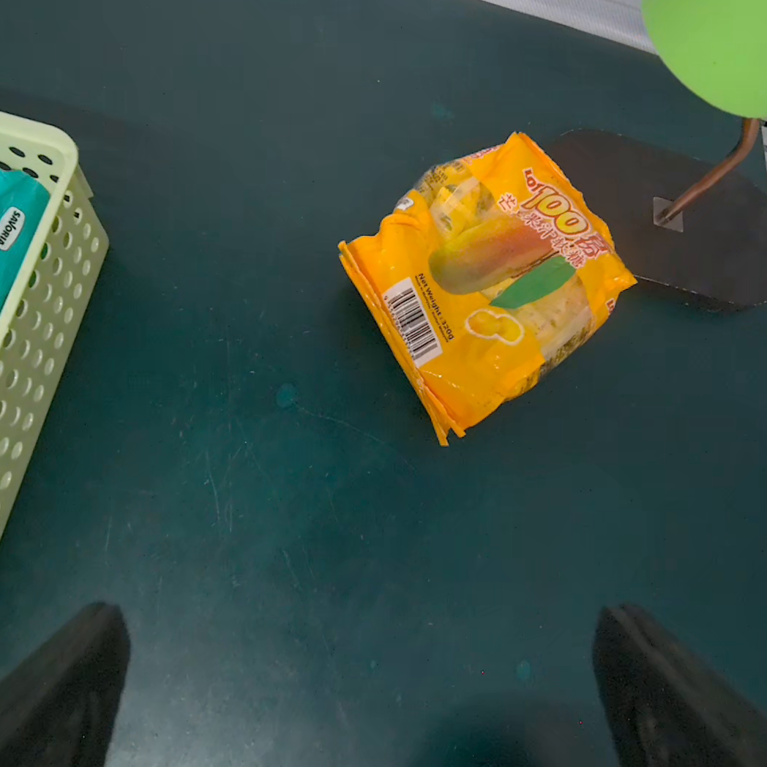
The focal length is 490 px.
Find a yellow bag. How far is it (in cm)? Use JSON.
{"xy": [485, 284], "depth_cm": 31.8}
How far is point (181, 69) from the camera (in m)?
0.389
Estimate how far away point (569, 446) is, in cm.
34.8
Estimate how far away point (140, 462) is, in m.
0.296
